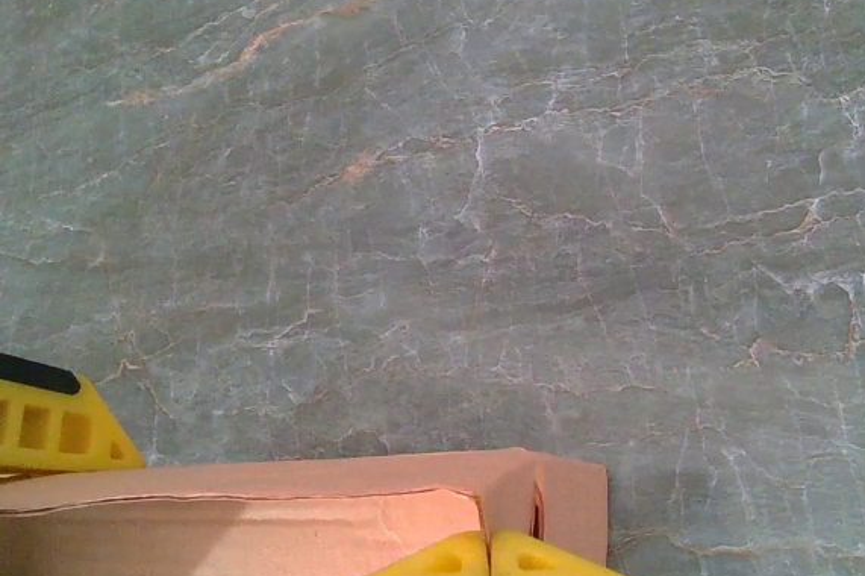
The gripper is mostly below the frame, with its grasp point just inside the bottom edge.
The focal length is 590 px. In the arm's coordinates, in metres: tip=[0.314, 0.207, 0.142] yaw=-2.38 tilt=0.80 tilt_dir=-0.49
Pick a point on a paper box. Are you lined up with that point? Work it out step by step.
Paper box: at (173, 555)
Spot straight below the gripper: (600, 538)
Offset right in the picture ≈ -0.079 m
Offset up in the picture ≈ -0.002 m
Picture right, in the arm's axes = (cos(yaw), sin(yaw)) = (cos(-2.38), sin(-2.38)) = (-0.724, -0.690)
Picture up, in the arm's axes = (-sin(yaw), cos(yaw)) = (0.690, -0.724)
Move = offset right × picture right + offset up × picture up = -0.079 × (-0.724, -0.690) + (-0.002) × (0.690, -0.724) = (0.056, 0.056) m
Target = tip + move = (0.314, 0.207) + (0.056, 0.056) = (0.370, 0.263) m
Distance to move = √(0.056² + 0.056²) = 0.079 m
Lined up (within 0.02 m)? 0.079 ≥ 0.02, so no
